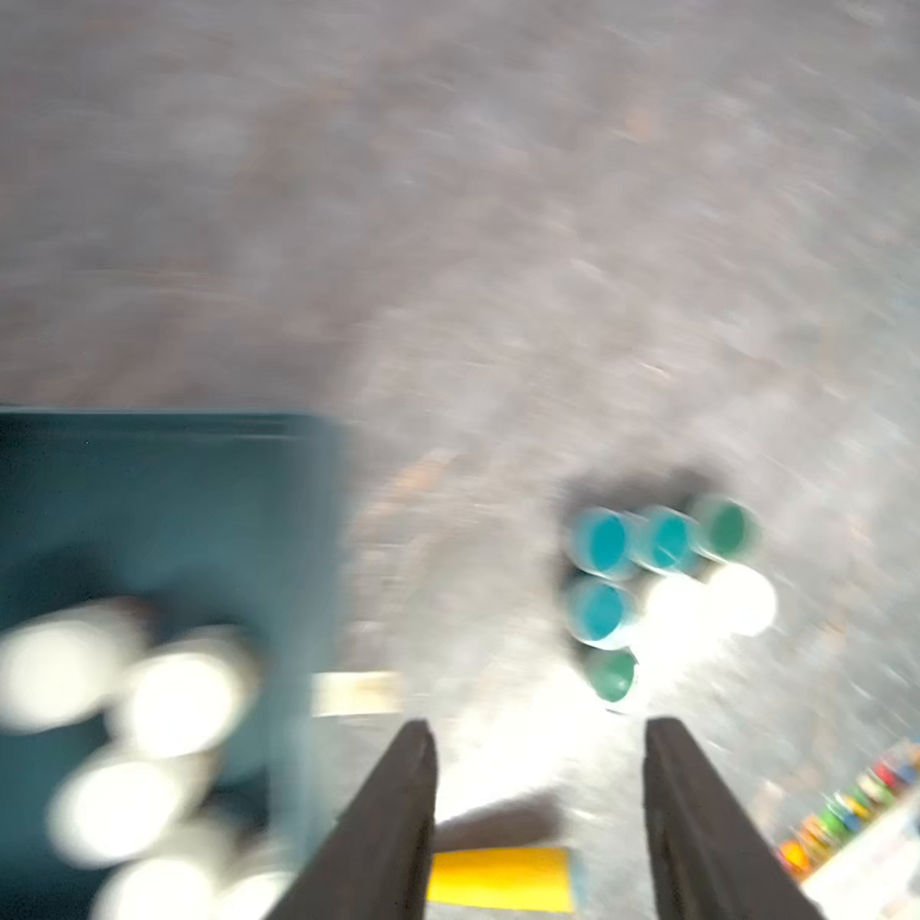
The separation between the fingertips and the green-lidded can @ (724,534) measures 21.3 cm.
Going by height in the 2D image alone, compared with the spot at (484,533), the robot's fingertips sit lower.
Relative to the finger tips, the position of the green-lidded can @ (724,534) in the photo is higher.
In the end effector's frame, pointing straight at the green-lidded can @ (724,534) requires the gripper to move down.
